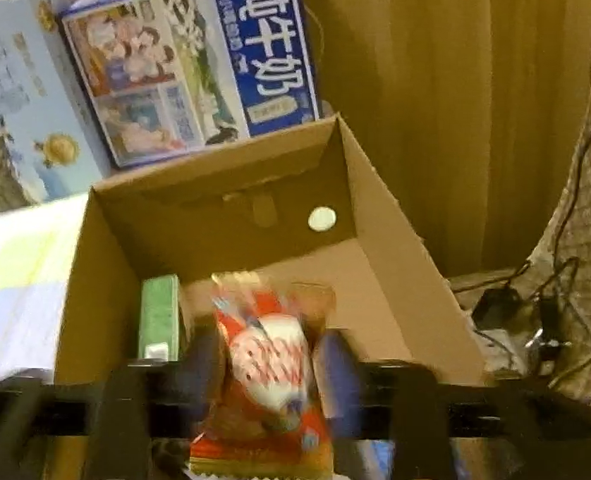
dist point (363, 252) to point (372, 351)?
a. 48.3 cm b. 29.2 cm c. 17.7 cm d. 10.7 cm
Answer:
d
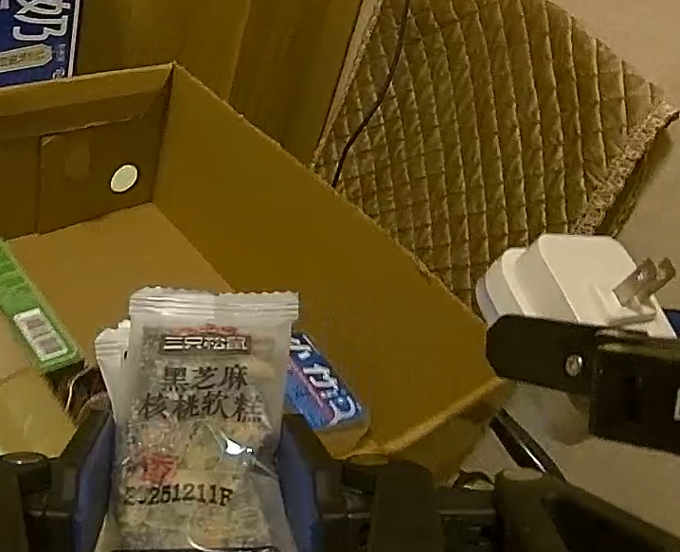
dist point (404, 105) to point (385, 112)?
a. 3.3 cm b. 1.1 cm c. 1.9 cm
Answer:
a
